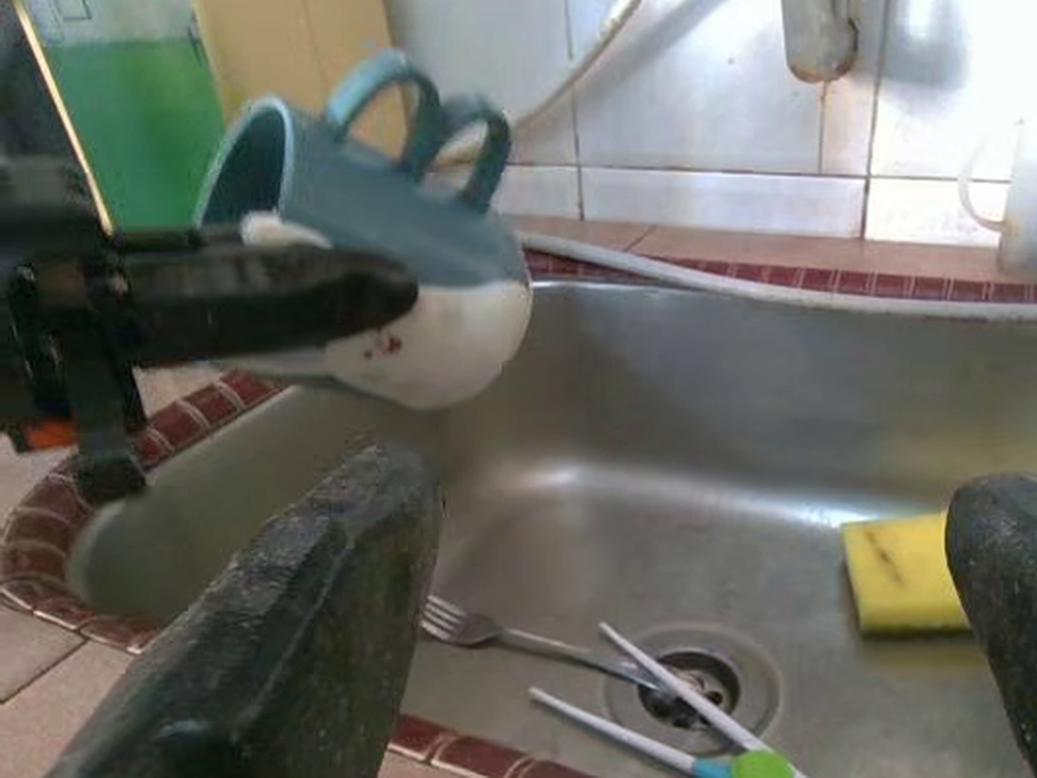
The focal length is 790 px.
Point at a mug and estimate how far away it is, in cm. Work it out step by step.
Position in the image: (289, 165)
Opposite edges: (300, 109), (507, 358)
Span in the image = √((507 − 300)² + (358 − 109)²) = 324 px
True span ≈ 9.5 cm
Depth = focal length × true span / span in the image = 790 × 9.5 / 324 = 23.2 cm
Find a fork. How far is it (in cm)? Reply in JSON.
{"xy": [455, 626], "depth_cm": 44.1}
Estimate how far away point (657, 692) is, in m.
0.405
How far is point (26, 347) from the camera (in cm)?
16.9
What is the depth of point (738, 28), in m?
0.457
